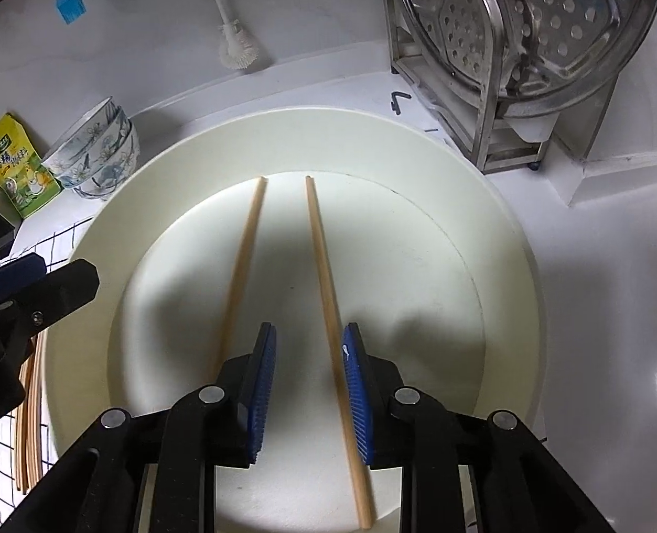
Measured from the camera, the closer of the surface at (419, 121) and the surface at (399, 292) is the surface at (399, 292).
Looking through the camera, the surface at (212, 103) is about 36.6 cm away.
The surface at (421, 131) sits 17.5 cm from the camera.
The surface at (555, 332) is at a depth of 17.9 cm.
